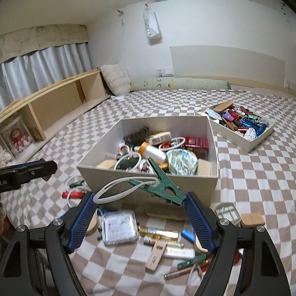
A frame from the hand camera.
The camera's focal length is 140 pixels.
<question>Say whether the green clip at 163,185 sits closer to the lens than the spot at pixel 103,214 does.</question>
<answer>yep</answer>
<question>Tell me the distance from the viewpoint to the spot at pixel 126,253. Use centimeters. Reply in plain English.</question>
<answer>Along the camera's viewing axis, the spot at pixel 126,253 is 21.1 cm out.</answer>
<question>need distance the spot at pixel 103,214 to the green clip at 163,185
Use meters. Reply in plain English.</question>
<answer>The straight-line distance between the spot at pixel 103,214 and the green clip at 163,185 is 0.225 m.</answer>
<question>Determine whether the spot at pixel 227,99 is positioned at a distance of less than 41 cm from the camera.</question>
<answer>nope</answer>
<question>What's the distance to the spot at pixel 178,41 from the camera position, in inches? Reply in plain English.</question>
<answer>The distance between the lens and the spot at pixel 178,41 is 38.1 in.</answer>
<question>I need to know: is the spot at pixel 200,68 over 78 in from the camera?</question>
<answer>nope</answer>
